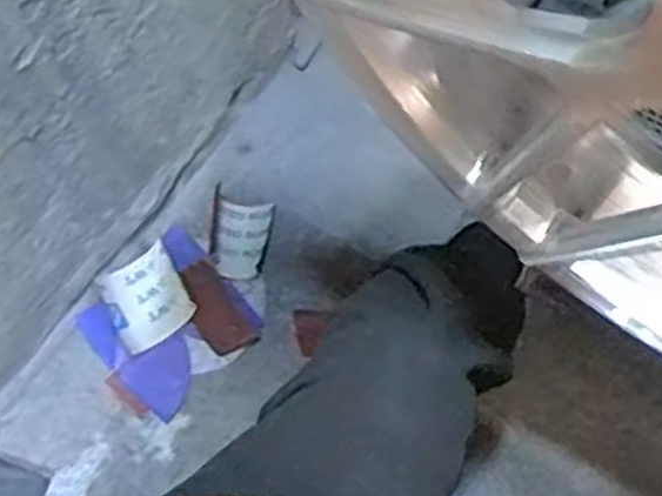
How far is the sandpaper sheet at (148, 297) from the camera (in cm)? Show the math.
Edges: (126, 264), (166, 339)
Real size ≈ 8.8 cm
Apparent size = √((166 - 126)² + (339 - 264)²) = 85 px
Focal length ≈ 890 px
Distance from the camera = focal length × real size / apparent size = 890 × 8.8 / 85 = 92.1 cm
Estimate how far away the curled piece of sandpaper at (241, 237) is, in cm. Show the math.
Edges: (218, 182), (254, 278)
Real size ≈ 11.1 cm
Apparent size = √((254 - 218)² + (278 - 182)²) = 103 px
Distance from the camera = focal length × real size / apparent size = 890 × 11.1 / 103 = 95.9 cm
